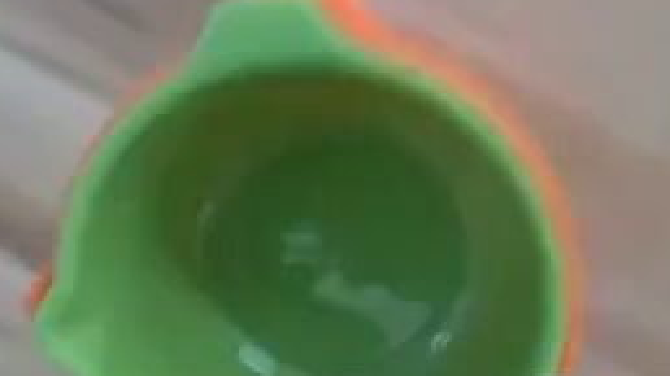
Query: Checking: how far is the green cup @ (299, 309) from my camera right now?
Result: That's 184 mm.
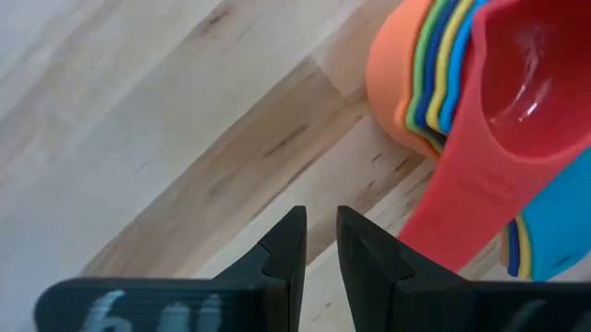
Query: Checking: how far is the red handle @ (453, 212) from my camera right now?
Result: That's 113 mm.
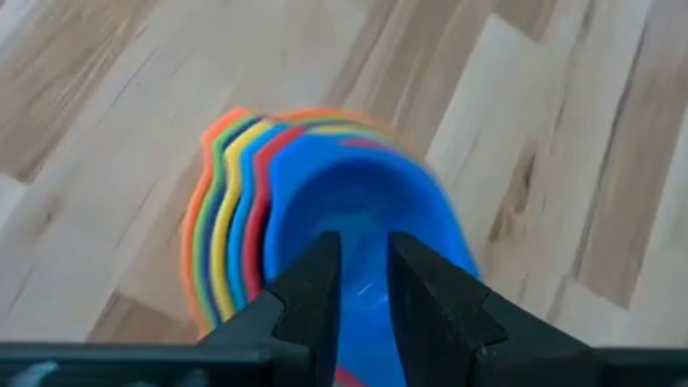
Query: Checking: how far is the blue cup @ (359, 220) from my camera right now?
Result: That's 135 mm.
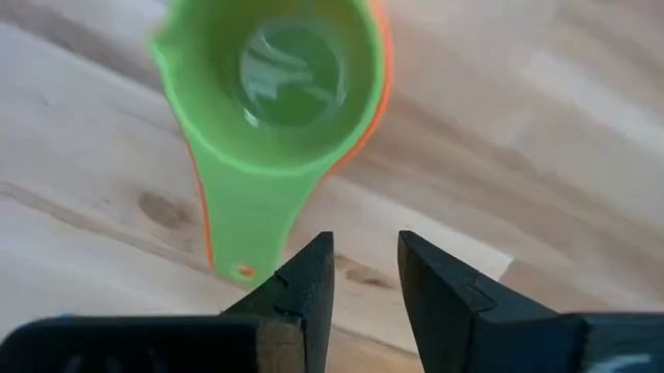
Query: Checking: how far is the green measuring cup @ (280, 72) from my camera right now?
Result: That's 168 mm.
